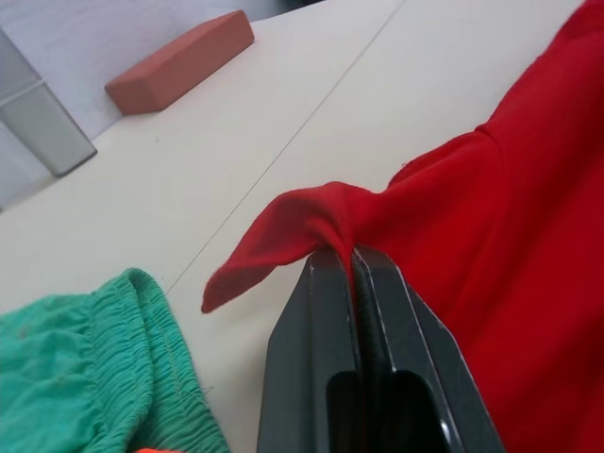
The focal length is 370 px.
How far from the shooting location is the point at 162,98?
54.4 centimetres

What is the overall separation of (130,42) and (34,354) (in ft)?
1.786

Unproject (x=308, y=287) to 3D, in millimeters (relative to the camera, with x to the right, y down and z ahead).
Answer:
(1, 12, 72)

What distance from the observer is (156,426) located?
141mm

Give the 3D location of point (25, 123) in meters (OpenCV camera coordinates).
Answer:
(-0.337, -0.126, 0.452)

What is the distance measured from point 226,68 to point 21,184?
0.340 metres

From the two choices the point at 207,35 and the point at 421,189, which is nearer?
the point at 421,189

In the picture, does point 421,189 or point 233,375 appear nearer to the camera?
point 421,189

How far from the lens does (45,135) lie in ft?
1.527

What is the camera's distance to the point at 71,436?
0.480 feet

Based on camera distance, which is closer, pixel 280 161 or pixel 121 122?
pixel 280 161

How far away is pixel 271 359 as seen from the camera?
0.202 feet

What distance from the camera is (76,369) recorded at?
0.594ft

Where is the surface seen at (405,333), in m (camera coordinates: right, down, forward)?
(0.017, 0.018, 0.061)

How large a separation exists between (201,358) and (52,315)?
10.8 centimetres

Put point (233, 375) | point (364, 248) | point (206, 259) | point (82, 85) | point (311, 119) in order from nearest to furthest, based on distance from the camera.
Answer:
point (364, 248)
point (233, 375)
point (206, 259)
point (311, 119)
point (82, 85)

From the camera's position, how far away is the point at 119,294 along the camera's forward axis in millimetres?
209

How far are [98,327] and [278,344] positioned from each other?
174mm

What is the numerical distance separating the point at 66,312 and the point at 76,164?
362 mm

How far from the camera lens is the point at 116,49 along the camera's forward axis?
572 mm

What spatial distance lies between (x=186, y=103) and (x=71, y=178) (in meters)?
0.201

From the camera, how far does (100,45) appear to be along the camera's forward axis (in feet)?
1.820

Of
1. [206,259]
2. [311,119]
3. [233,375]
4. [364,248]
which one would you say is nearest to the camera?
[364,248]
